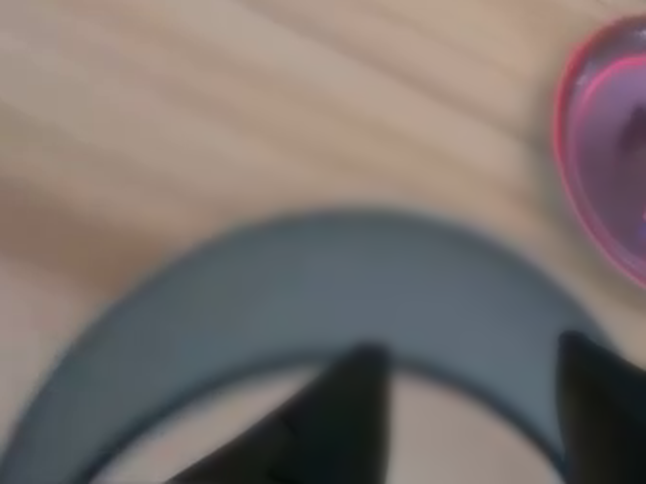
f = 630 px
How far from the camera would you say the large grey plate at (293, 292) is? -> Roughly 27.0 centimetres from the viewpoint.
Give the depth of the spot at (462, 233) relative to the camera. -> About 28.8 centimetres from the camera.
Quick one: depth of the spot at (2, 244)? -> About 26.6 centimetres.
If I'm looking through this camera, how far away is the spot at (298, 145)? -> Around 29.0 centimetres.
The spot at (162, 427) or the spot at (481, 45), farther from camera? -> I'd go with the spot at (481, 45).
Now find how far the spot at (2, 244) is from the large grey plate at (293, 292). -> Approximately 11.4 centimetres.
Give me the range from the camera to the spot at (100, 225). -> Depth: 27.2 centimetres.
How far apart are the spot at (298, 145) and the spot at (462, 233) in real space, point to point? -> About 8.6 centimetres.
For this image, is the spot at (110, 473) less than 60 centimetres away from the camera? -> Yes.
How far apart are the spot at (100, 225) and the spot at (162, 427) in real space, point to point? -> The distance is about 8.6 centimetres.
